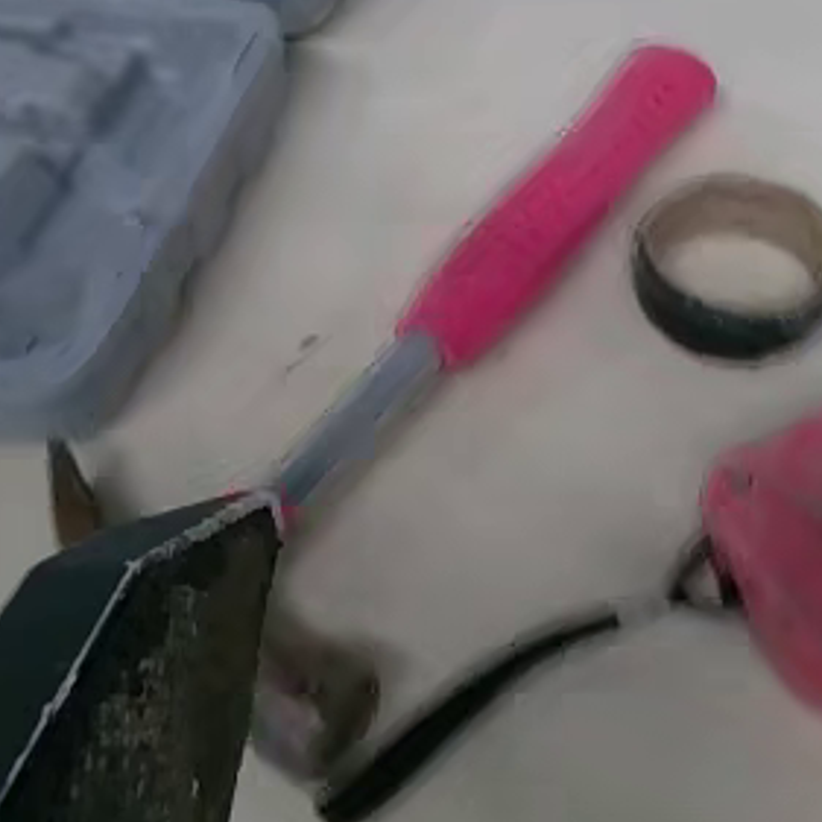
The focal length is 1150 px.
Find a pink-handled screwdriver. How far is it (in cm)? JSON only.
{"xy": [519, 247], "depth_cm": 23.1}
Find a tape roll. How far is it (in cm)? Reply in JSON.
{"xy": [715, 209], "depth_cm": 24.4}
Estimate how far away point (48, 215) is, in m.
0.245
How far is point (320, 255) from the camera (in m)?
0.251
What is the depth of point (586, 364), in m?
0.232
